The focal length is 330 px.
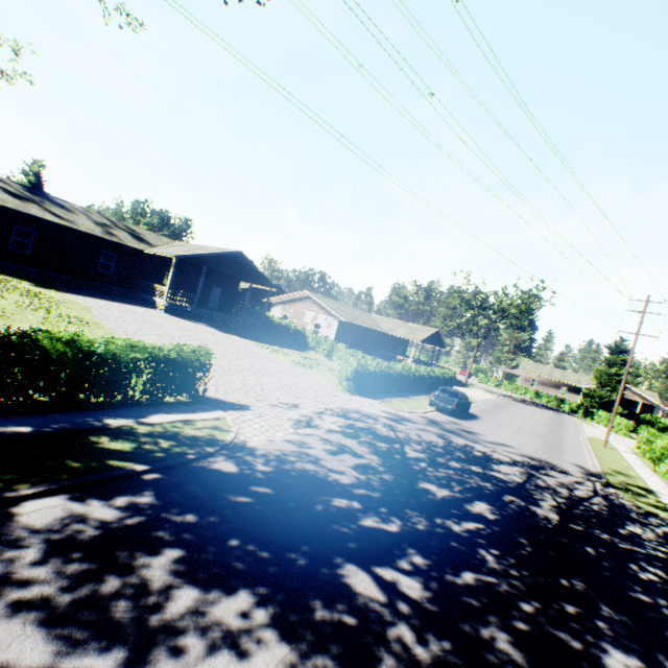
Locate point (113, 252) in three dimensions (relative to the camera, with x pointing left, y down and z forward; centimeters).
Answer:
(1722, -639, 2605)

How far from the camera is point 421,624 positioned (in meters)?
4.85

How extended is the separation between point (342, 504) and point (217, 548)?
10.0 ft

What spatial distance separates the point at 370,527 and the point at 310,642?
2.95 metres

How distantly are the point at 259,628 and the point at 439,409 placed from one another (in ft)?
68.3

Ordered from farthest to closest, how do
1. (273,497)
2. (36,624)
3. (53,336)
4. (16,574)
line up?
(53,336) > (273,497) > (16,574) > (36,624)

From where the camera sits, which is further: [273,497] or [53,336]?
[53,336]

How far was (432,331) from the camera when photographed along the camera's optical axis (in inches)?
1726

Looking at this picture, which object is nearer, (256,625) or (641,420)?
(256,625)

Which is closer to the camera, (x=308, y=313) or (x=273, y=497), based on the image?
(x=273, y=497)

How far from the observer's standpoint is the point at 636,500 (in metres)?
13.6

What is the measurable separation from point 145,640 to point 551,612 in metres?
6.43

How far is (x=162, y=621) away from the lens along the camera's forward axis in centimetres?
392

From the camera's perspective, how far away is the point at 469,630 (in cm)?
496

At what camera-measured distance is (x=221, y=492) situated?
681 centimetres

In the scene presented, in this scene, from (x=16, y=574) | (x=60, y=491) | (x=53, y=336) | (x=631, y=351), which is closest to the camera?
(x=16, y=574)

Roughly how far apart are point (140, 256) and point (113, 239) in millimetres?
2913

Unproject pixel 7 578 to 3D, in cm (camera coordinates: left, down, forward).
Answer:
(386, 290, 395)

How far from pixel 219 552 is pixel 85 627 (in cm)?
183

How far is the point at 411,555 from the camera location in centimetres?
636

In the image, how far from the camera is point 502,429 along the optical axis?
22.1m

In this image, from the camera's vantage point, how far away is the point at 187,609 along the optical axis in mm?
4156

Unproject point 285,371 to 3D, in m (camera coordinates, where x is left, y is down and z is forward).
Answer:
(2.97, 2.27, 20.45)
